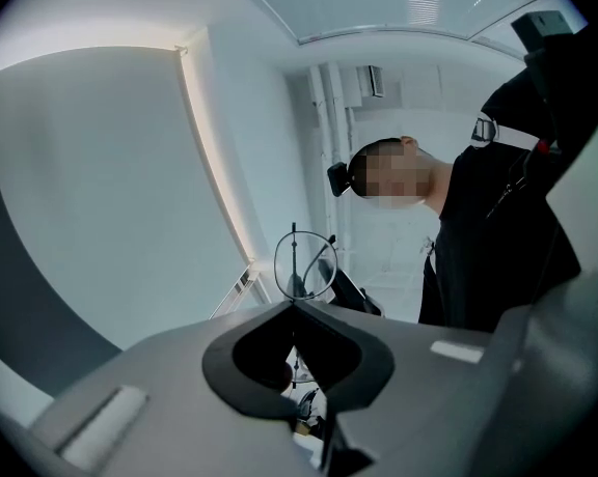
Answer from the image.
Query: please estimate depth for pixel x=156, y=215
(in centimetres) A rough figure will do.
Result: Looks like 44 cm.
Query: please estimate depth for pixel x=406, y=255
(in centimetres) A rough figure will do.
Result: Looks like 235 cm.
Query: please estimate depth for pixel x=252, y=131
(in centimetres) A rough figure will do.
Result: Looks like 70 cm.
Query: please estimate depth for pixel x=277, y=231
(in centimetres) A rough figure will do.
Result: Looks like 106 cm.
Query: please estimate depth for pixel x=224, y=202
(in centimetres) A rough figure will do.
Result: Looks like 77 cm.
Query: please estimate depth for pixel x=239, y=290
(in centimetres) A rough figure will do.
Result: Looks like 106 cm.
